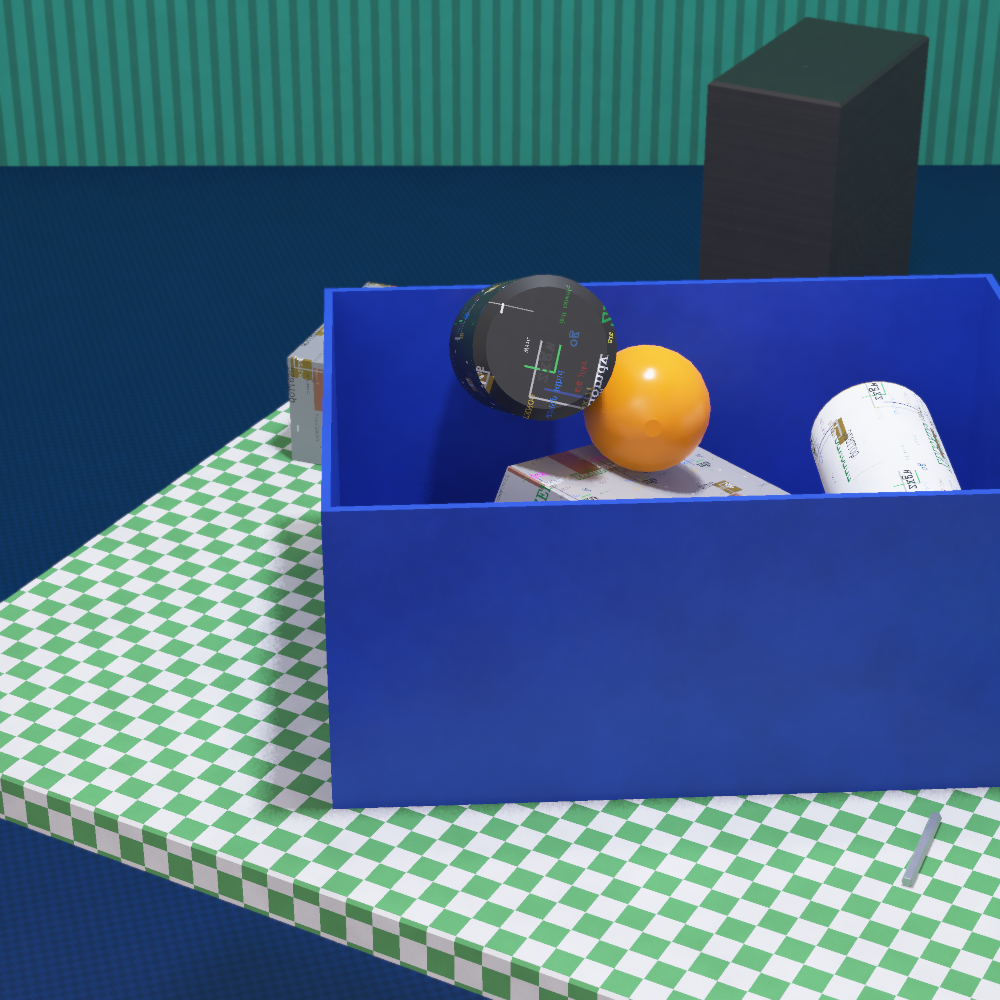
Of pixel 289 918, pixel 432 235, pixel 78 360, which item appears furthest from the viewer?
pixel 432 235

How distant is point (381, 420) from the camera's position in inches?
53.45

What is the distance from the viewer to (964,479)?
55.02 inches

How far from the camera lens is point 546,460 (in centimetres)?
121.3

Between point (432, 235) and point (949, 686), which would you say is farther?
point (432, 235)

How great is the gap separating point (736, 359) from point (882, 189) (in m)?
1.569

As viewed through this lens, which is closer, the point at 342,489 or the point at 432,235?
the point at 342,489

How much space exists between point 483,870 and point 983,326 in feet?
1.481

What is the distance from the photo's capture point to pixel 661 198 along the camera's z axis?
4.026 m

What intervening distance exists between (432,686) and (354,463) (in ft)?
0.848

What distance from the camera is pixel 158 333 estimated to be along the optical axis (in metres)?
3.536

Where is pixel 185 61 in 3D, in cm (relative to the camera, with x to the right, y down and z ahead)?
(-54.5, -76.0, 407.0)

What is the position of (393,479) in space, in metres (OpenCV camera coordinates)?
(-0.062, -0.012, 1.377)

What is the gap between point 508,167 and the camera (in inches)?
163.63

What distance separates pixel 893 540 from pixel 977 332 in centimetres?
27.6

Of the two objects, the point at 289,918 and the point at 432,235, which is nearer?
the point at 289,918

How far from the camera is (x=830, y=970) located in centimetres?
106.7

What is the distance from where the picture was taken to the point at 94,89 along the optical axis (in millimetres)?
4093

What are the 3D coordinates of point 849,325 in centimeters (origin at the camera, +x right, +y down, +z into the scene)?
(20.0, -10.0, 134.6)

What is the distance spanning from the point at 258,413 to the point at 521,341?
2.162 metres

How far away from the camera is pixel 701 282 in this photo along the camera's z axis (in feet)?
4.361

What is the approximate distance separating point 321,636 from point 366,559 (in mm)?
219

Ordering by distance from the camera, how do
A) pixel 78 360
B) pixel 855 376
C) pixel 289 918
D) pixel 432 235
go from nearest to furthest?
pixel 289 918
pixel 855 376
pixel 78 360
pixel 432 235
